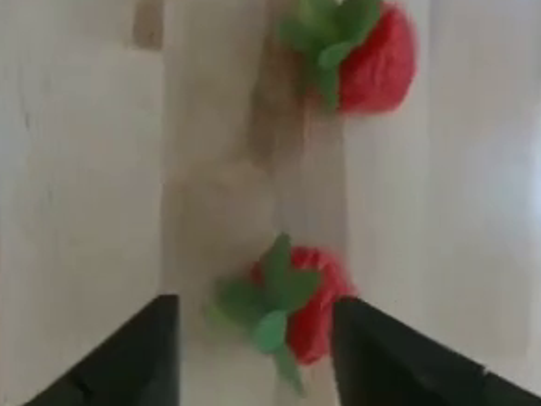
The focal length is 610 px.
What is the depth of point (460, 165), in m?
0.199
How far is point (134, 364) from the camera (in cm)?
7.6
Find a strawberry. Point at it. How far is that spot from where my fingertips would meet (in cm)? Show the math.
Where the fingertips would meet: pixel (273, 322), depth: about 10.9 cm
Strawberry: pixel (351, 36), depth: about 15.6 cm
Forward = object depth - fingertip depth = 15.6 - 10.9 = 4.7 cm
Right of the fingertips: about 2.5 cm
Down from the fingertips: about -6.6 cm
Straight-line distance = sqrt(forward^2 + right^2 + down^2) = sqrt(4.7^2 + 2.5^2 + (-6.6)^2) = 8.5 cm
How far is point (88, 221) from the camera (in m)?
0.170
